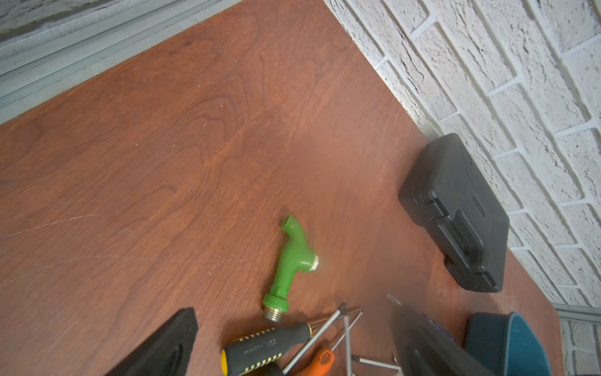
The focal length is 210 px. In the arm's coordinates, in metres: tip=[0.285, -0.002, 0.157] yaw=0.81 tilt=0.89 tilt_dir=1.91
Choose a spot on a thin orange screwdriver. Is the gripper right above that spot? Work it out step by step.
Thin orange screwdriver: at (322, 362)
Where the gripper would land: (227, 282)
Error right in the picture ≈ 0.112 m
Error up in the picture ≈ -0.084 m
Picture right, in the arm's axes = (cos(yaw), sin(yaw)) = (cos(0.81), sin(0.81)) = (0.689, 0.724)
Picture up, in the arm's axes = (-sin(yaw), cos(yaw)) = (-0.724, 0.689)
Move = error right * picture right + error up * picture up = 0.112 * (0.689, 0.724) + (-0.084) * (-0.724, 0.689) = (0.138, 0.023) m
Goal = tip + move = (0.285, -0.002) + (0.138, 0.023) = (0.423, 0.021) m
Distance to move = sqrt(0.138^2 + 0.023^2) = 0.140 m
Lined up (within 0.02 m)? 0.140 >= 0.02, so no
